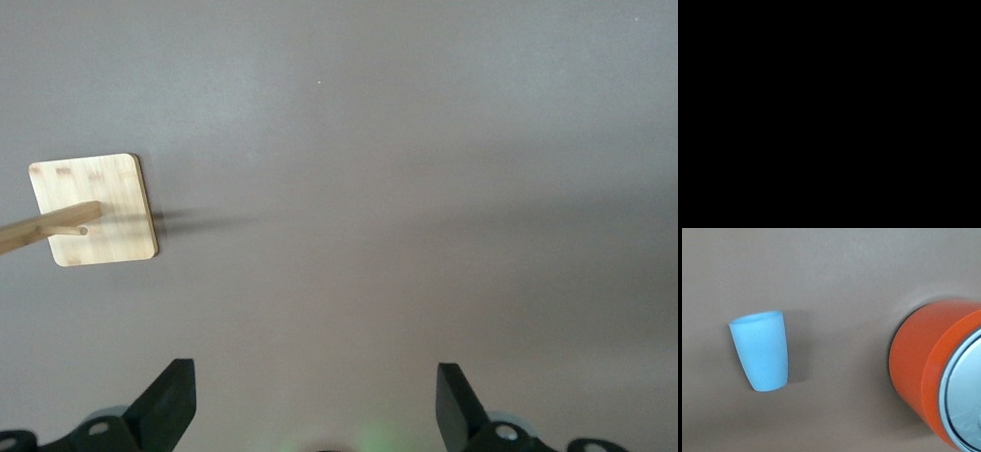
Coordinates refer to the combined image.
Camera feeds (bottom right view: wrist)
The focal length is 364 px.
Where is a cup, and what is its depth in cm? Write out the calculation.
Position in the image: (760, 349)
Endpoints: (737, 356), (787, 348)
Span in the image = √((787 − 737)² + (356 − 348)²) = 51 px
Actual span ≈ 7.4 cm
Depth = focal length × actual span / span in the image = 364 × 7.4 / 51 = 52.8 cm
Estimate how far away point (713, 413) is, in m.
0.594
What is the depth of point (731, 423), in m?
0.599
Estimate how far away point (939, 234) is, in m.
0.519
